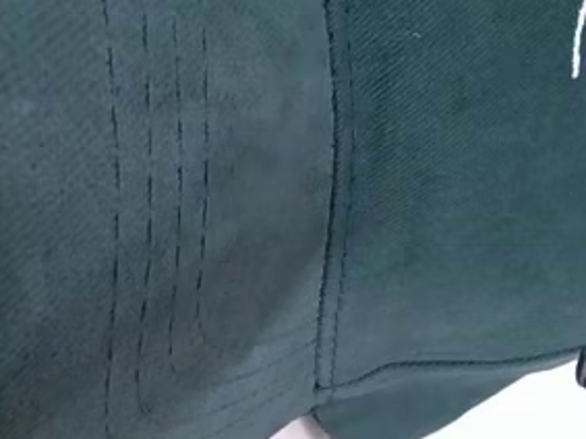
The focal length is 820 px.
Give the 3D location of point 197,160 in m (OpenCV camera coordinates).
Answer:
(-0.010, -0.006, 0.083)

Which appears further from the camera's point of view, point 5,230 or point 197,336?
point 197,336

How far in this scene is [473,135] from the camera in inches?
5.08

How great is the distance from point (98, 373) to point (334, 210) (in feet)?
0.18

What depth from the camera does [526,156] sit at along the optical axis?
0.454ft

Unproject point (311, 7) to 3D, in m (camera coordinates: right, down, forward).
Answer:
(0.002, -0.025, 0.103)

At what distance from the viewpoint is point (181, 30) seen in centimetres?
7.8

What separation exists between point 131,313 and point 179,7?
2.9 cm

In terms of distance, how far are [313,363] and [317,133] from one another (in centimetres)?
4.7

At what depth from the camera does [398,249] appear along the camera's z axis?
13.5 cm

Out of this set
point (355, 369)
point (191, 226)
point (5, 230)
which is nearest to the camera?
point (5, 230)

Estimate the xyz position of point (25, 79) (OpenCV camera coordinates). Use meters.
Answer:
(-0.020, -0.011, 0.062)

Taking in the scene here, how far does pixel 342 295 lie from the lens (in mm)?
135

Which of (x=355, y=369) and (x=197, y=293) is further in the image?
(x=355, y=369)

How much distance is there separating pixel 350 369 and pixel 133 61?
3.58 inches

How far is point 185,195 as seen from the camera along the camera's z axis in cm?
8.2

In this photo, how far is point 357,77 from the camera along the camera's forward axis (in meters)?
0.11

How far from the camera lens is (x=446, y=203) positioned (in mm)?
134

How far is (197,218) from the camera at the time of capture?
0.09m

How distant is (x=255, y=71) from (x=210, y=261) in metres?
0.02

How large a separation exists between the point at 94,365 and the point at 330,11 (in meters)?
0.06

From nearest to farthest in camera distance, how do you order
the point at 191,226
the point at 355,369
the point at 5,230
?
the point at 5,230, the point at 191,226, the point at 355,369

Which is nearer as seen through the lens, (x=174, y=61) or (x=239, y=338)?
(x=174, y=61)
